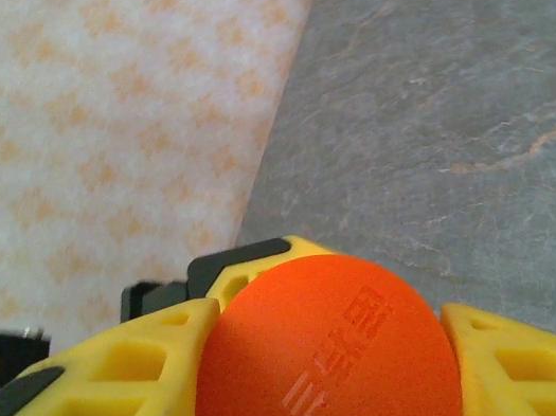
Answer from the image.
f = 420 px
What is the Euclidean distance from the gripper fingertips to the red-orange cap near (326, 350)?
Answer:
approximately 1.9cm
